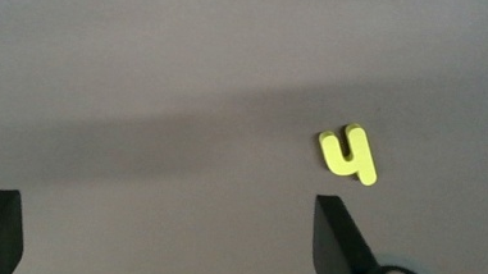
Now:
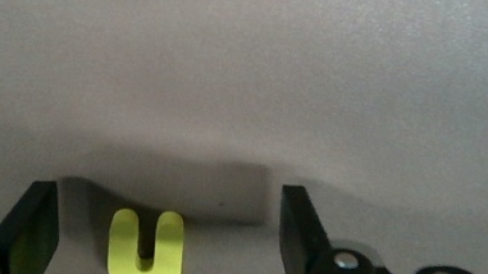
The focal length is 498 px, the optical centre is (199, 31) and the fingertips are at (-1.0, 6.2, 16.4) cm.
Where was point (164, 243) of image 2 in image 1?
[355, 142]
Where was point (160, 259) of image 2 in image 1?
[356, 151]
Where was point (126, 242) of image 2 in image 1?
[332, 148]
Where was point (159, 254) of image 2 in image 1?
[354, 149]
